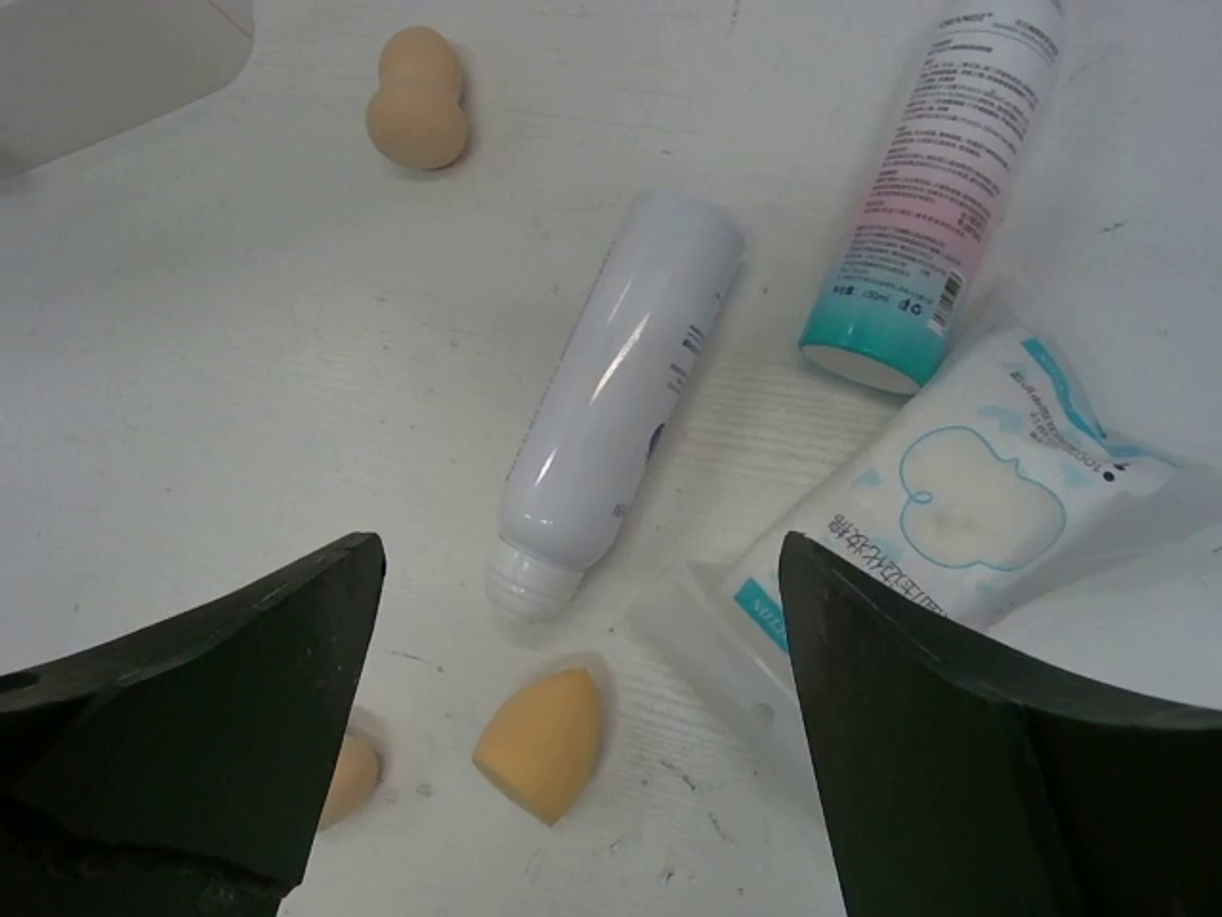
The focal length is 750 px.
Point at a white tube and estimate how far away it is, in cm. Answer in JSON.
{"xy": [611, 383], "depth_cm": 24.8}
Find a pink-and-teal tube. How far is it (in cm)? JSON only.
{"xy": [936, 191], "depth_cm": 22.6}
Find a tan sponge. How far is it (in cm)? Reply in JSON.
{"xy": [541, 736], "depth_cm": 25.2}
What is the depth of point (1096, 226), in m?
0.253
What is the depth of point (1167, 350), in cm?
24.5
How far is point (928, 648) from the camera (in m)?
0.089
